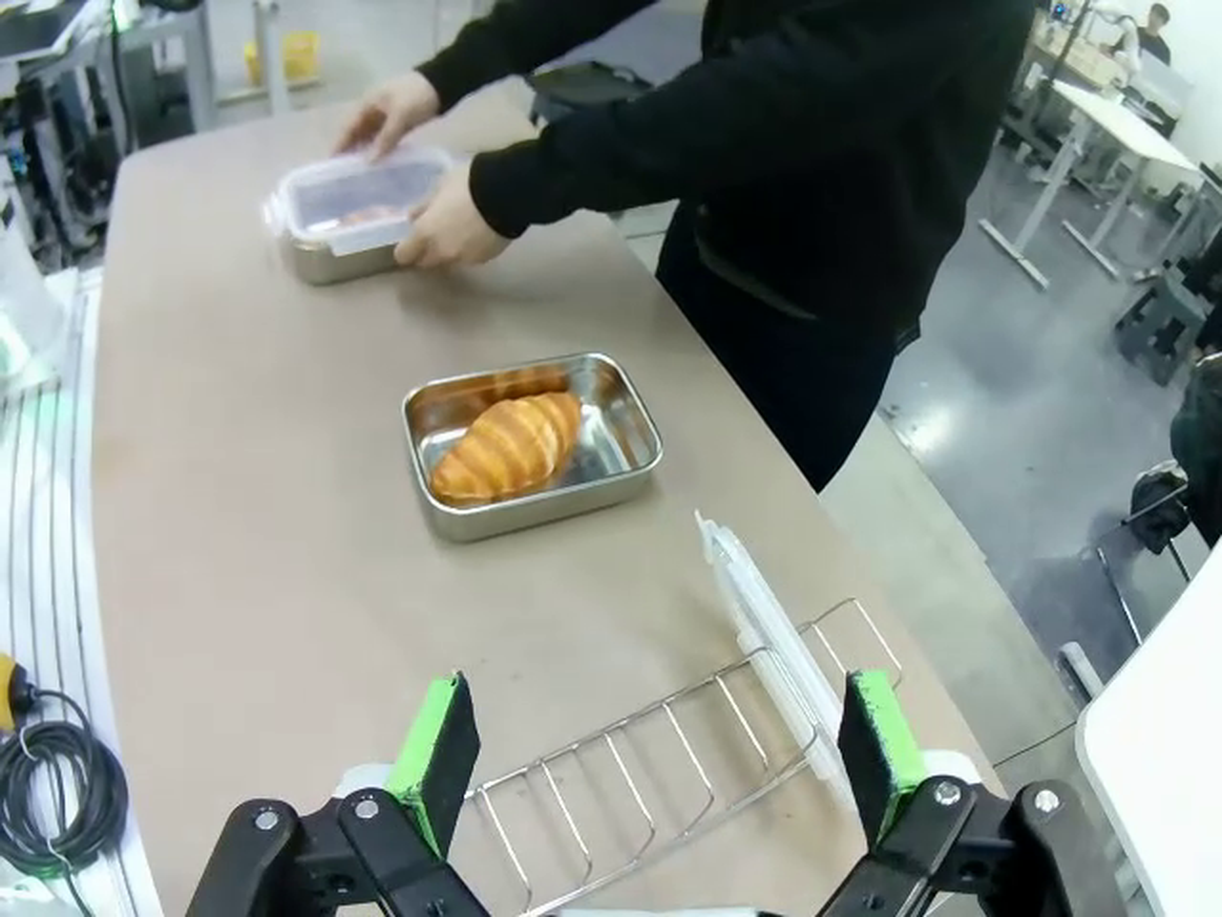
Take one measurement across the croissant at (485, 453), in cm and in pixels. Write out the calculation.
Real size ≈ 12.1 cm
Edge pixels: (435, 466), (578, 430)
Apparent size = √((578 - 435)² + (466 - 430)²) = 147 px
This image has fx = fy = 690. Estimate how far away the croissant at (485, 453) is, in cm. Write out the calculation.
Distance from the camera = focal length × real size / apparent size = 690 × 12.1 / 147 = 56.8 cm
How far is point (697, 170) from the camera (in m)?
0.504
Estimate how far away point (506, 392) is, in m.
0.564
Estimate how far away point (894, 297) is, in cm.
64.3
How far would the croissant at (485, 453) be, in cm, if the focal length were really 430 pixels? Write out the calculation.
Distance from the camera = focal length × real size / apparent size = 430 × 12.1 / 147 = 35.4 cm
